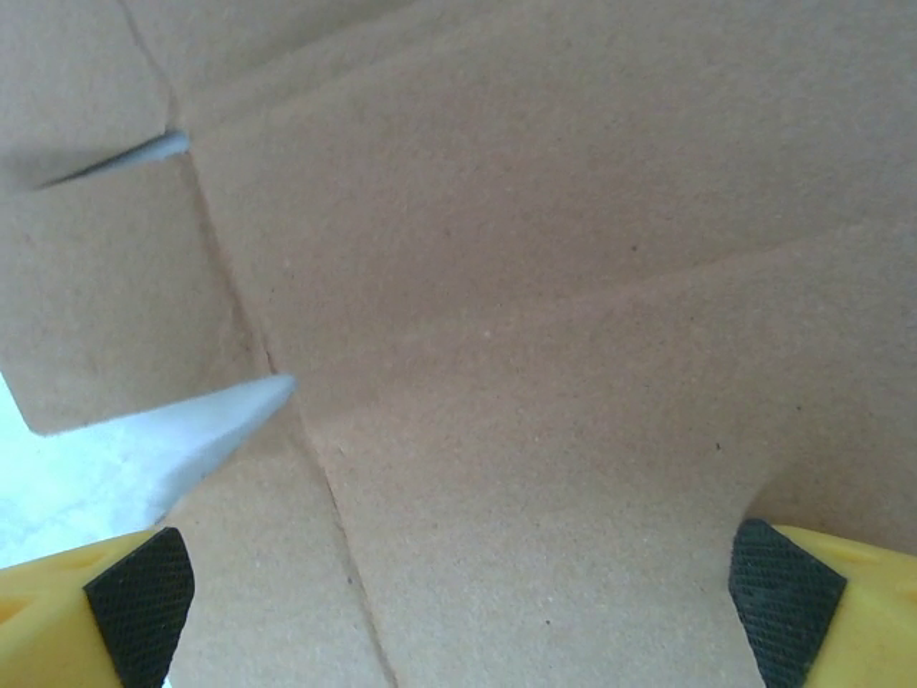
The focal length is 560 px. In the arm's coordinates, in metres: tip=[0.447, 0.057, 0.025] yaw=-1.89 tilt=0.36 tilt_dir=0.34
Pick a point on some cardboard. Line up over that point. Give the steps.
Cardboard: at (545, 287)
Where the gripper would land: (476, 519)
Offset right in the image ≈ 0.012 m
Offset up in the image ≈ 0.044 m
Image right, in the arm's axes = (cos(yaw), sin(yaw)) = (cos(-1.89), sin(-1.89)) = (-0.314, -0.949)
Image up, in the arm's axes = (-sin(yaw), cos(yaw)) = (0.949, -0.314)
Move = offset right × image right + offset up × image up = 0.012 × (-0.314, -0.949) + 0.044 × (0.949, -0.314) = (0.038, -0.025) m
Target = tip + move = (0.447, 0.057) + (0.038, -0.025) = (0.485, 0.032) m
Length of the move = √(0.038² + (-0.025)²) = 0.045 m
Lined up before moving (within 0.02 m)? 0.045 ≥ 0.02, so no
